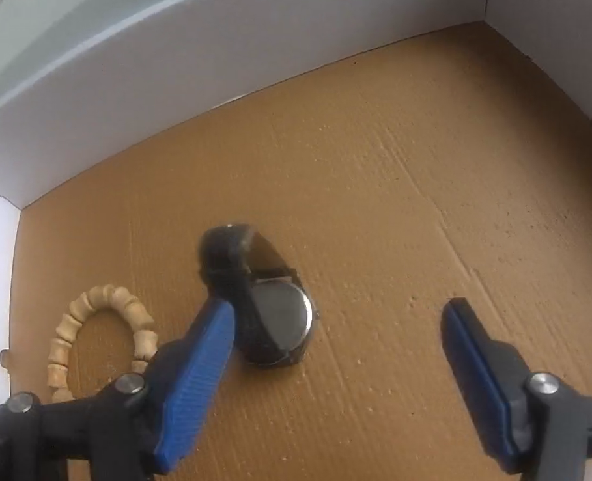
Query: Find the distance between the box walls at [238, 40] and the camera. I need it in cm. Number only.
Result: 24.3
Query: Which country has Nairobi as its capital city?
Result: Nairobi is the capital of Kenya.
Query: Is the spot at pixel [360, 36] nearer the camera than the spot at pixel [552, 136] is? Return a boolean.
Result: false
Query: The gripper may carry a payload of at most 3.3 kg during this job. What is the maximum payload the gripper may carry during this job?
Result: The maximum payload is 3.3 kg.
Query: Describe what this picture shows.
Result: A gripper with blue-padded fingers is over a brown surface with pale walls, where a black watch and a loop of tan beads are lying.
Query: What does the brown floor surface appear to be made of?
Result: It appears to be made of cardboard.
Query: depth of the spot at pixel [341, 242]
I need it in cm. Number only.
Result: 21.1
